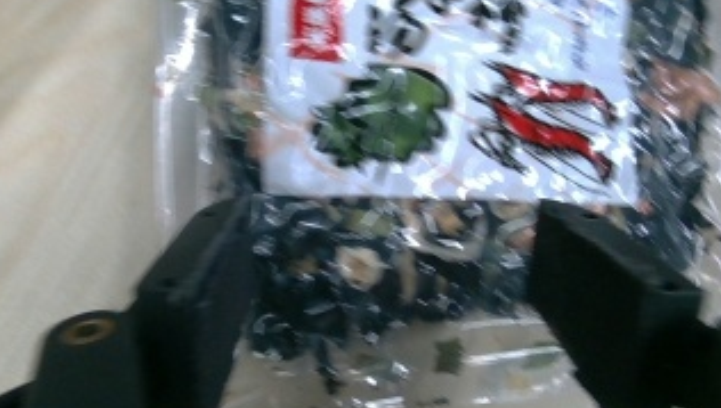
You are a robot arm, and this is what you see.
[request] How far away does the white label seen at (436, 101) sit from the point where this was shot in metres? Number only.
[reply] 0.134
[request] Is pixel (582, 308) located more distant from the camera compared to pixel (564, 131)? (Y/N)
[reply] N
[request] Work out how far pixel (94, 94) is from the camera's viewpoint. Give it in metres. Number only.
[reply] 0.140
[request] Which lies at the greater depth: pixel (42, 370) or pixel (605, 69)?
[reply] pixel (605, 69)
[request] What distance separates the white label seen at (436, 101) from pixel (564, 131) in metres? Number only.
[reply] 0.036
[request] Please compute the straight-line distance between pixel (605, 69) and pixel (375, 224). Give it in metres. Number only.
[reply] 0.082
[request] From where this photo was taken, how far away is pixel (375, 224) in metres? Number only.
[reply] 0.124
[request] Can you tell how far pixel (208, 151) is from the camera in metres? Number only.
[reply] 0.132
